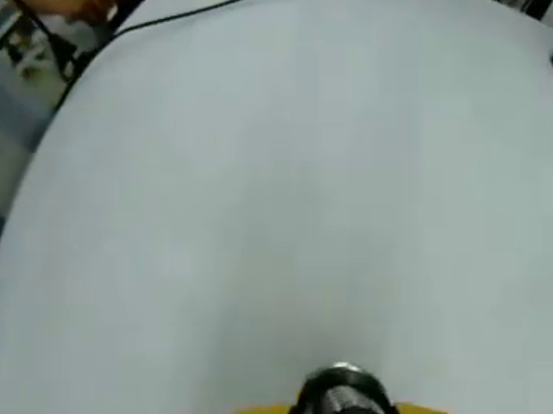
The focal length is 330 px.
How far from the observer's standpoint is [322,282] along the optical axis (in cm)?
15.1

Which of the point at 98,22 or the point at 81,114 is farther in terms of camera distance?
the point at 98,22

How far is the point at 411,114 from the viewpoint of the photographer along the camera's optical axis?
18.9 cm

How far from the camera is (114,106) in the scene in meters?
0.22

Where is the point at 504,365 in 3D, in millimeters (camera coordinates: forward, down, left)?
(122, 76, -111)

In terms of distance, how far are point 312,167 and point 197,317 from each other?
9.6 centimetres

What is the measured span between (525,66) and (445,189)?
0.560 feet

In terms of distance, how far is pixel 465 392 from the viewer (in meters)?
0.12

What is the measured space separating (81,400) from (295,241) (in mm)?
146

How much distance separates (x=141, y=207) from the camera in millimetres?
178

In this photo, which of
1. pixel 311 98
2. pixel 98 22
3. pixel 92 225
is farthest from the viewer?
pixel 98 22

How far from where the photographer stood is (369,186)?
0.17 m

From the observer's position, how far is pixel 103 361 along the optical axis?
144 millimetres

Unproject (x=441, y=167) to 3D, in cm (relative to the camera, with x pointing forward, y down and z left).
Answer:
(17.2, -2.5, -9.2)

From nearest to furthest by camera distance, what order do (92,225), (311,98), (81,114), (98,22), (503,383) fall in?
(503,383) < (92,225) < (311,98) < (81,114) < (98,22)

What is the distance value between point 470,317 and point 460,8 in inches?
11.31

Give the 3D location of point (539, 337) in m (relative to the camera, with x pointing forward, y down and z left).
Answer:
(0.125, 0.065, -0.136)

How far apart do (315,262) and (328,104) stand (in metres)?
0.10

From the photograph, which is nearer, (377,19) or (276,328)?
(276,328)

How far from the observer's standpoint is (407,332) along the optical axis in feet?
0.45

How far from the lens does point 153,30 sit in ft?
0.84

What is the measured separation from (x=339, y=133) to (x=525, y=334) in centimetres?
15.1

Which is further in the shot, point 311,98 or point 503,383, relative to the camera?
point 311,98
